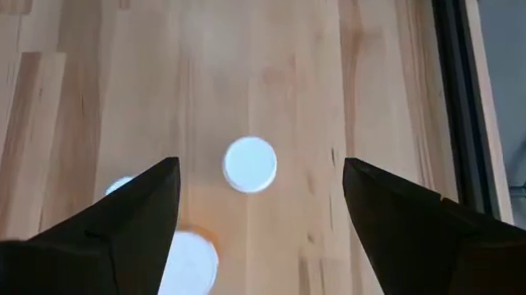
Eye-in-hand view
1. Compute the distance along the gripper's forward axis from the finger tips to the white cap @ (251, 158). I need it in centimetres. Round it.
10 centimetres
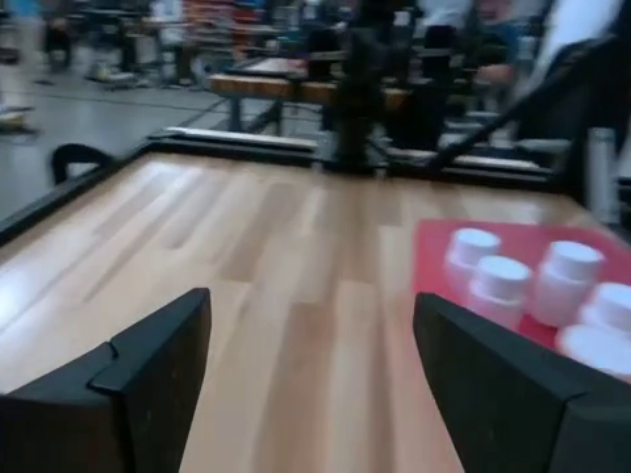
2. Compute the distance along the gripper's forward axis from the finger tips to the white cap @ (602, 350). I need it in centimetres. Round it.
13 centimetres
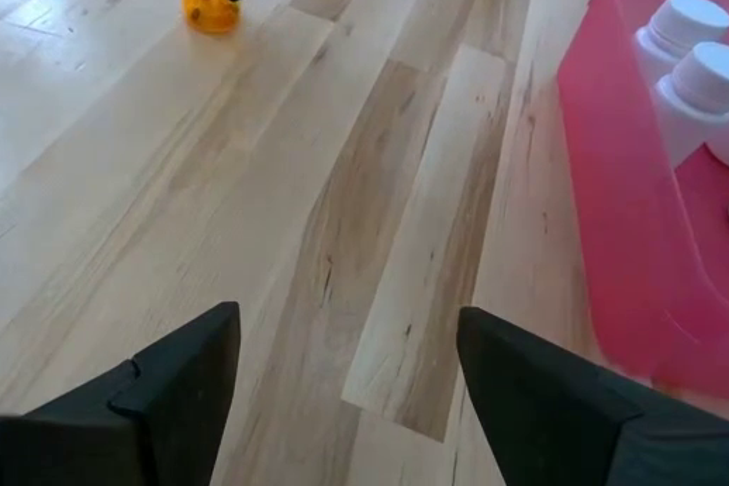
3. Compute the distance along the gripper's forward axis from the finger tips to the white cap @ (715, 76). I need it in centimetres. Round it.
14 centimetres
